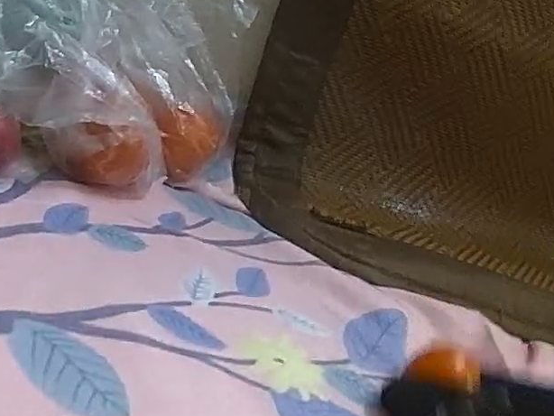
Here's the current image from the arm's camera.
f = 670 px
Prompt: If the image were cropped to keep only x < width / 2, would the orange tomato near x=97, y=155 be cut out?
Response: no

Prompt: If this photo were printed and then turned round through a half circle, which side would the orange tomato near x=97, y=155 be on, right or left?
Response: right

